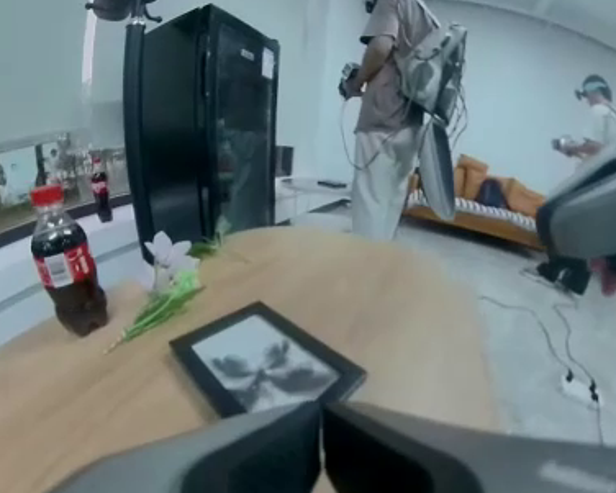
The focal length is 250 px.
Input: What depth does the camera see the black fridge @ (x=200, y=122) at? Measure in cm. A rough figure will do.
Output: 63 cm.
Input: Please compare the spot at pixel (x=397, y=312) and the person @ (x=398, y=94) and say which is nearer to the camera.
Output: The spot at pixel (x=397, y=312), by the look of it.
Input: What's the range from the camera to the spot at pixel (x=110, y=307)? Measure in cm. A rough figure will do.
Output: Around 26 cm.
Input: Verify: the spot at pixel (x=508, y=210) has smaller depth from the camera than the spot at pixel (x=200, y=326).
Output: No.
